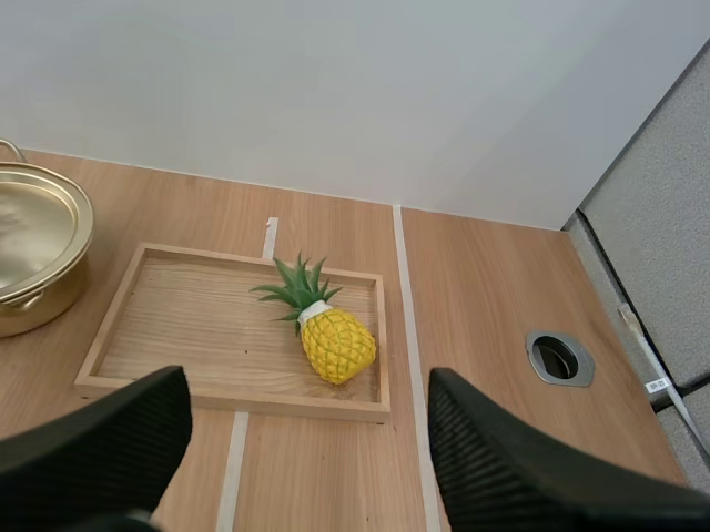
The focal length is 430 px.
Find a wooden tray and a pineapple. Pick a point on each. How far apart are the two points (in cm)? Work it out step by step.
Wooden tray: pixel (183, 309), depth ≈ 42.0 cm
Pineapple: pixel (338, 344), depth ≈ 36.8 cm
Offset across the image ≈ 15.6 cm
Depth offset = 42.0 − 36.8 = 5.2 cm
Distance = √(offset across the image² + depth offset²) = √(15.6² + 5.2²) = 16.4 cm
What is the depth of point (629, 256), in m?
0.532
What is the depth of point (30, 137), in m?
0.515
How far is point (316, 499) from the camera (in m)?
0.343
